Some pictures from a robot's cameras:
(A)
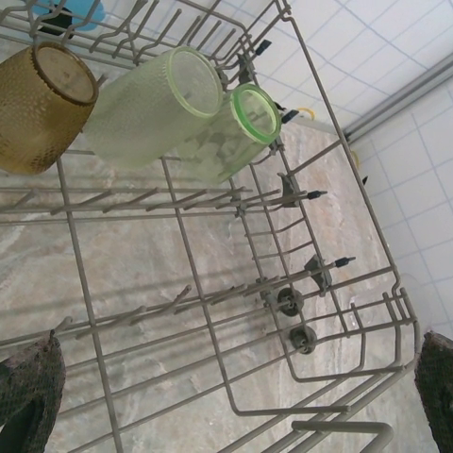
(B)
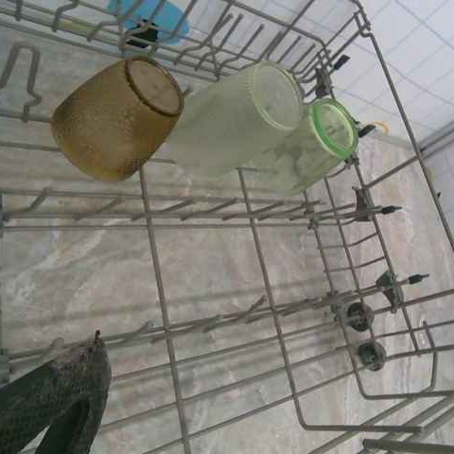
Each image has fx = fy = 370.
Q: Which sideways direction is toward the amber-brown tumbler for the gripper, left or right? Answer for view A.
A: left
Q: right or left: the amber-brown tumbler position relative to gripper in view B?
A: left
